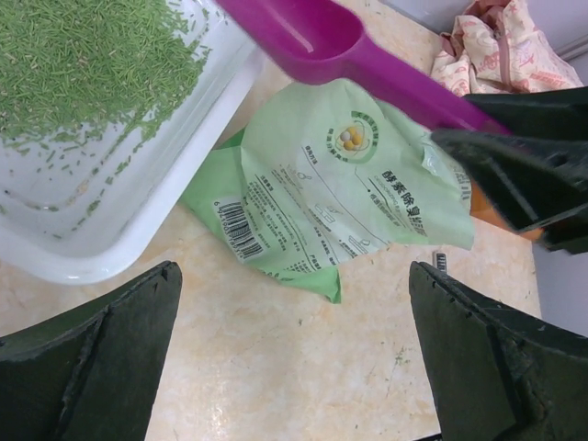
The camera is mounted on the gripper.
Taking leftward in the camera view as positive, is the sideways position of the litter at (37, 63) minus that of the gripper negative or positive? Positive.
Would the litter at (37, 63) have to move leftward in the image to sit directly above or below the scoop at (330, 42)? No.
